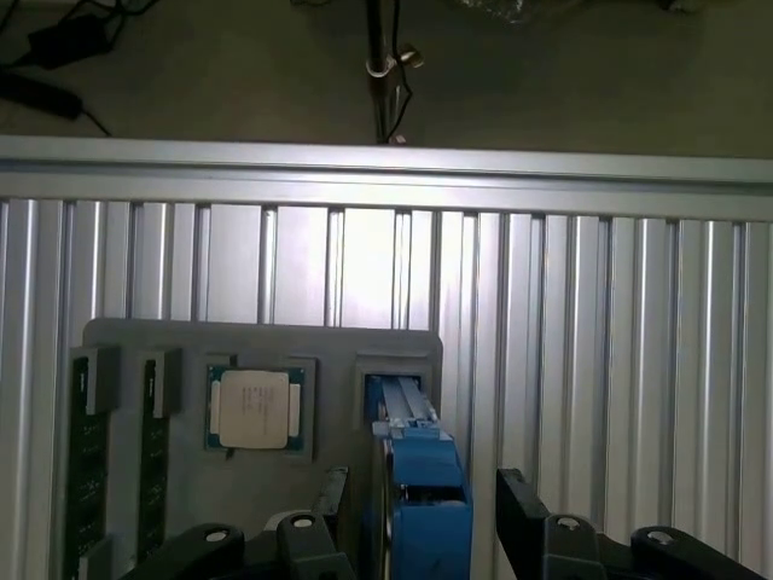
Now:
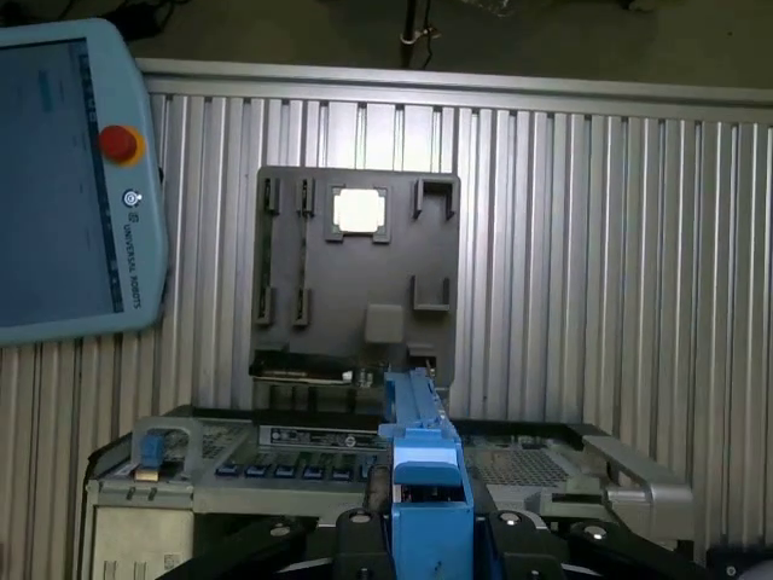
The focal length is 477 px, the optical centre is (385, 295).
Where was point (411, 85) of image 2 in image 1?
[354, 170]
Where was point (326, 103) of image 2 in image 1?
[207, 205]
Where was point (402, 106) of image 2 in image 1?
[341, 208]
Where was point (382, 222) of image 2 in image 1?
[296, 431]
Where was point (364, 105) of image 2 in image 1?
[273, 208]
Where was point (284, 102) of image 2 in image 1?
[134, 205]
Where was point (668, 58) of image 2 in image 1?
[718, 70]
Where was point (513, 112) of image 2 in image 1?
[537, 215]
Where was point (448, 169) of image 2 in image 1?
[422, 319]
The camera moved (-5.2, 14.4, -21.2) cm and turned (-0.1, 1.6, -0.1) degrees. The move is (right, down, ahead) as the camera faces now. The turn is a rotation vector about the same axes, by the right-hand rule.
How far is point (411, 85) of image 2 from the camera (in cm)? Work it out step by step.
Same point in image 1: (354, 170)
Lens distortion: small
With the camera's turn undone = (354, 170) rotated by (0.1, -1.6, 0.1) degrees = (341, 169)
Parallax in y = 169 − 85 = 84 px
Pixels from centre = 169 − 295 = -126 px
Depth = (focal length × move down − pixels from centre × move ahead) / parallax = (477 × 14.4 − (-126) × (-21.2)) / 84 = (6868.8 − 2671.2) / 84 = 4197.6 / 84 = 50.0 cm
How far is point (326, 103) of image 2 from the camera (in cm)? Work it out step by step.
Same point in image 1: (207, 205)
Lens distortion: small
With the camera's turn undone = (207, 205) rotated by (0.1, -1.6, 0.1) degrees = (192, 203)
Parallax in x = 192 − 326 = -134 px
Pixels from centre = 192 − 385 = -193 px
Depth = (focal length × move right − pixels from centre × move ahead) / parallax = (477 × (-5.2) − (-193) × (-21.2)) / (-134) = (-2480.4 − 4091.6) / (-134) = -6572 / (-134) = 49.0 cm
